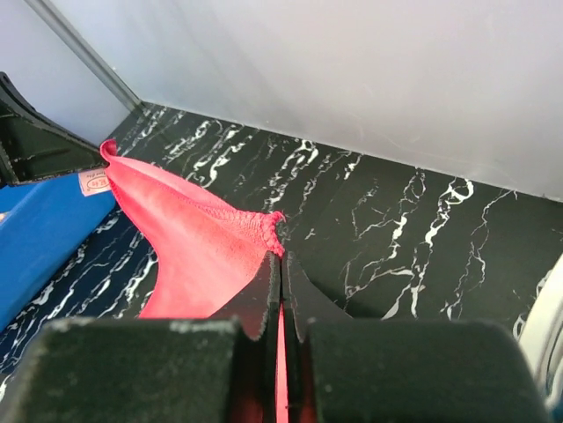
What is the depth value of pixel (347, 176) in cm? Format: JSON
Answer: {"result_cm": 44.3}
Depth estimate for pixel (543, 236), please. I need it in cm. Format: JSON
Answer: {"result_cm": 31.6}
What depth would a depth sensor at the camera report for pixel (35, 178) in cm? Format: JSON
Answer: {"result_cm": 32.9}
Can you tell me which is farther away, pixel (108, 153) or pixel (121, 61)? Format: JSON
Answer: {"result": "pixel (121, 61)"}
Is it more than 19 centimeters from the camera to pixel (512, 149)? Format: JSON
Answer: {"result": true}
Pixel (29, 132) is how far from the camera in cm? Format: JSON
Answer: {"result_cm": 31.5}
